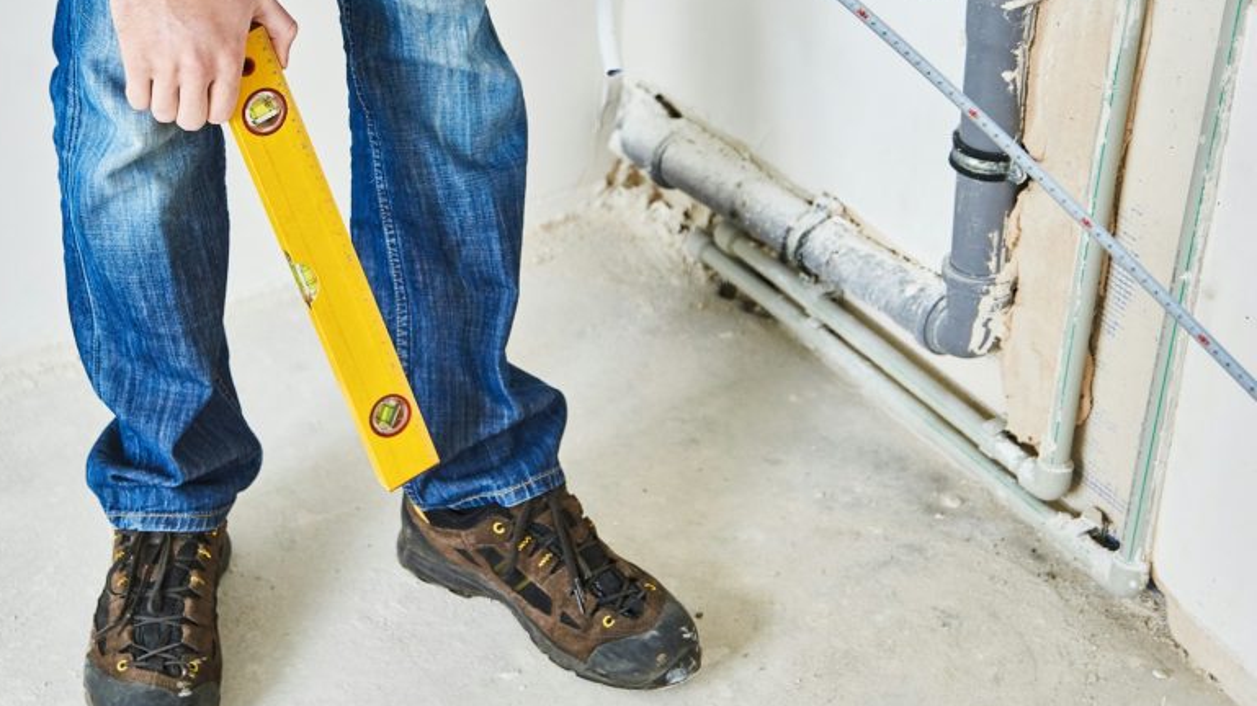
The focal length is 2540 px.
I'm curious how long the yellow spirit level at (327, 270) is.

Approximately 36.9 centimetres.

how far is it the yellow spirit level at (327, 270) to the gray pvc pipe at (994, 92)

Around 60.2 centimetres, point to point.

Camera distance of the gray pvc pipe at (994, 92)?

215.3 centimetres.

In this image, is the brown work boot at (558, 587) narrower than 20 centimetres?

yep

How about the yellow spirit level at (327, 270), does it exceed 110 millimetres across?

nope

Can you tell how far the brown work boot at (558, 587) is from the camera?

Depth: 219.9 centimetres.

